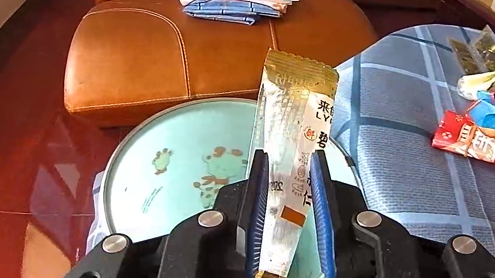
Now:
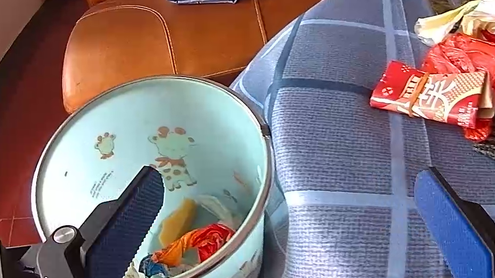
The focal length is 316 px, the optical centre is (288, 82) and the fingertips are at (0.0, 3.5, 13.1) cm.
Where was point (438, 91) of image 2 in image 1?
[487, 138]
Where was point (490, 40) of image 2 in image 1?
out of view
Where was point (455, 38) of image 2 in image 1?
out of view
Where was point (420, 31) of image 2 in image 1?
[463, 86]
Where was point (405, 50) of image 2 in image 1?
[446, 99]
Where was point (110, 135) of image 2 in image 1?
[168, 151]
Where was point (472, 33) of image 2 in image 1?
out of view
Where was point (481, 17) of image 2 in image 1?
out of view
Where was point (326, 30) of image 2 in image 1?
[385, 75]
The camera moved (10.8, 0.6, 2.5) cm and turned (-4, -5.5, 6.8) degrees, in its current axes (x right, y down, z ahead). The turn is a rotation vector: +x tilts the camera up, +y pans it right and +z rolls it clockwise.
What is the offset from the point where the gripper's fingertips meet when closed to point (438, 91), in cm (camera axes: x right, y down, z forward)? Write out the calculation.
Same point in image 1: (487, 138)
Lens distortion: too large to triangulate
Depth by eye ~ 21.3 cm
Right of the camera ~ 11.1 cm
Down from the camera ~ 0.7 cm
Offset = (right, down, depth) - fingertips = (11.1, 0.7, 21.3) - (0.0, 3.5, 13.1) = (11.1, -2.8, 8.2) cm
If I closed now, would that point be between the fingertips? no
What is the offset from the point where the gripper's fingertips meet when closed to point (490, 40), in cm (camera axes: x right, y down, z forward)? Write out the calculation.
Same point in image 1: out of view, so can't triangulate
Depth by eye ~ 24.9 cm
Right of the camera ~ 18.9 cm
Down from the camera ~ -4.0 cm
Offset = (right, down, depth) - fingertips = (18.9, -4.0, 24.9) - (0.0, 3.5, 13.1) = (18.9, -7.5, 11.8) cm
If I closed now, would that point be between the fingertips? no
